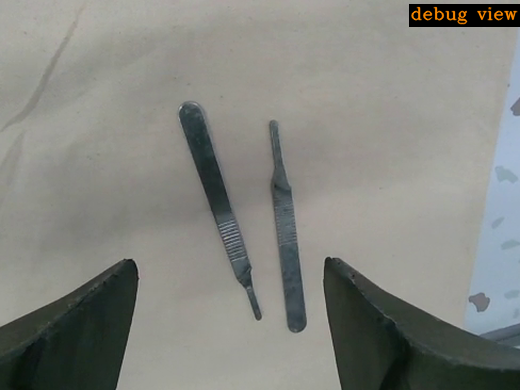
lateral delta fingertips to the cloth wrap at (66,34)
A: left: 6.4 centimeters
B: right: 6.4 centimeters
A
